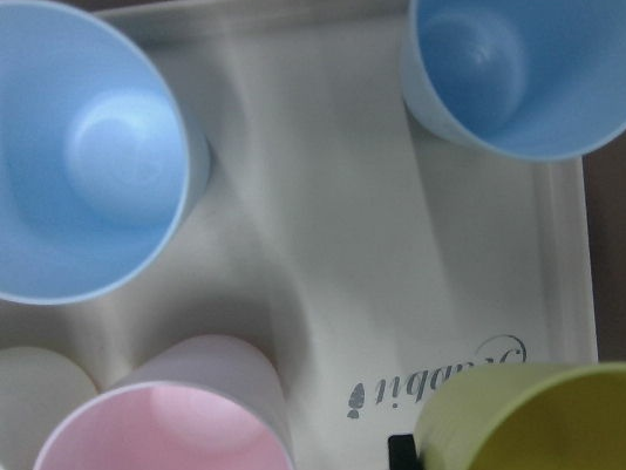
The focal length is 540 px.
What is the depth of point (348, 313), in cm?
24.4
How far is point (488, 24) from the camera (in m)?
0.222
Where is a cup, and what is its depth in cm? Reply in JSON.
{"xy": [106, 159], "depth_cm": 21.6}
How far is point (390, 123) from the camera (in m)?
0.227
